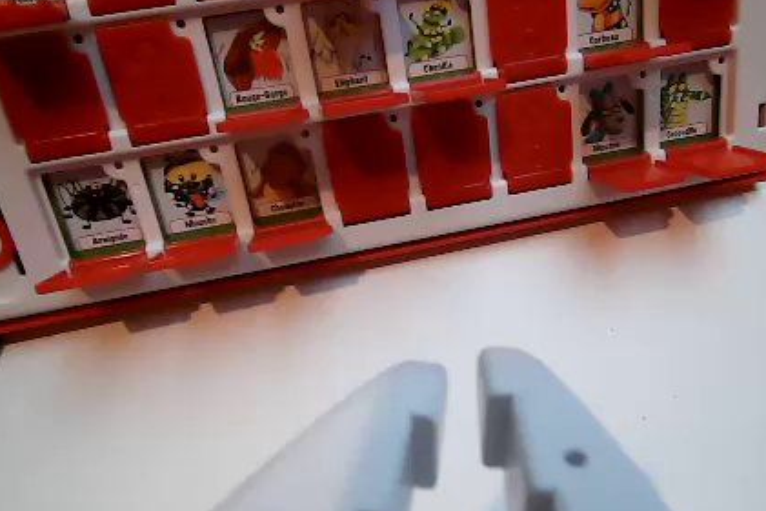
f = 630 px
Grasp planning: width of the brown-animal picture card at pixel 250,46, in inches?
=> 1.0 inches
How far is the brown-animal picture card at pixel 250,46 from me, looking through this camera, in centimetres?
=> 20.9 centimetres
